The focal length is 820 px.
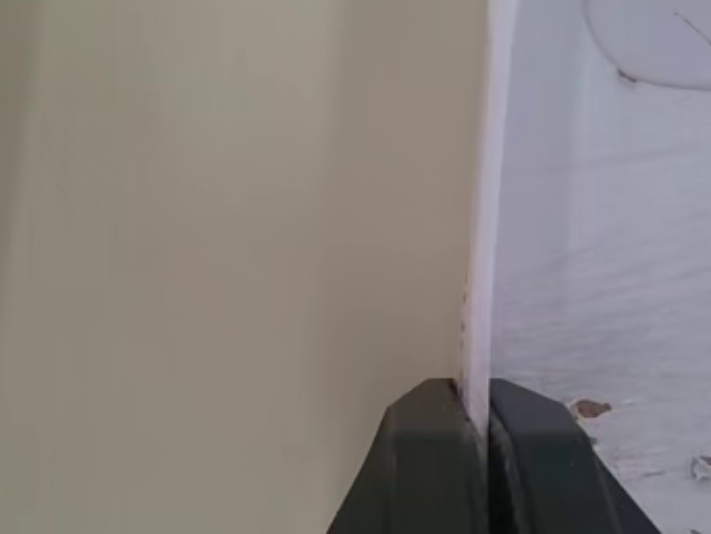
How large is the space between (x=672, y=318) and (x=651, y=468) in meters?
0.020

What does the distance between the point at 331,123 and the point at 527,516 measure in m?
0.061

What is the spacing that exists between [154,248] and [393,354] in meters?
0.035

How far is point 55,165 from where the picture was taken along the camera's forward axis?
112mm

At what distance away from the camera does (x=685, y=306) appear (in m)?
0.106

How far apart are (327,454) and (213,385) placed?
18mm

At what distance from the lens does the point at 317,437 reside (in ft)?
0.352

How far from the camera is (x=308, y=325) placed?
0.108 m

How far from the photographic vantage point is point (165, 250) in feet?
0.362

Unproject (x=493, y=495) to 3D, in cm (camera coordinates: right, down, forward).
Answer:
(1.3, 2.1, 7.4)

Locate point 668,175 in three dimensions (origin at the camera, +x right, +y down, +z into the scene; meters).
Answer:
(0.041, -0.012, 0.107)

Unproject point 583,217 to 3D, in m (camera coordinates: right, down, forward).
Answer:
(0.030, -0.006, 0.107)

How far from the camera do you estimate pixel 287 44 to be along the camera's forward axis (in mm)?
111

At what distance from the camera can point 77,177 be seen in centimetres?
11.2

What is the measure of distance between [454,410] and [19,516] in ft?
0.211

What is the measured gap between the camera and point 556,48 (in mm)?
108

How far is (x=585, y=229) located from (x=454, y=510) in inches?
2.03

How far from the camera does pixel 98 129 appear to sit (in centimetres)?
11.2
